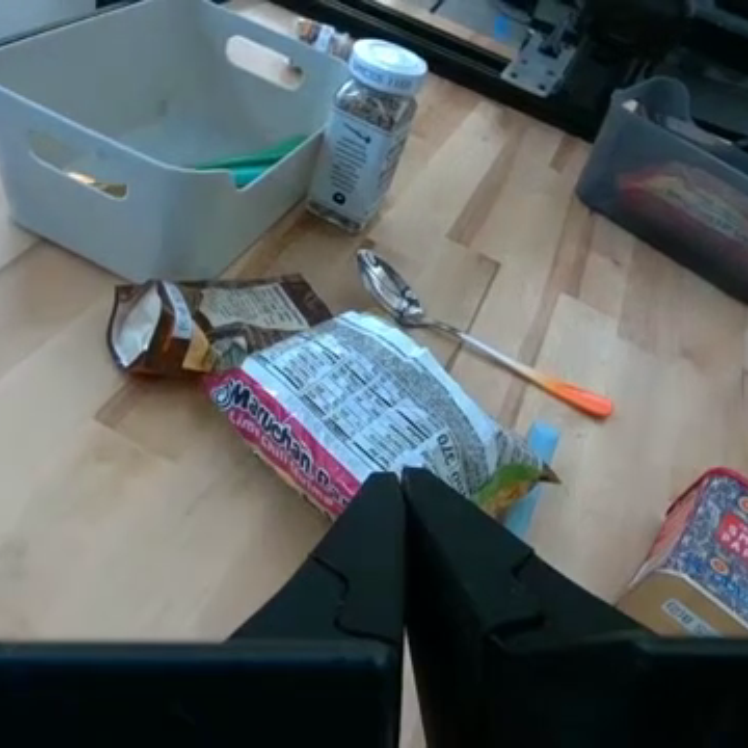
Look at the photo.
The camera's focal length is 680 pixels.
The correct sideways move for the gripper to avoid the white bin seen at column 123, row 100 is to the right.
Carrying the white bin seen at column 123, row 100 to the spice jar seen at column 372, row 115 means a horizontal move to the right in the frame.
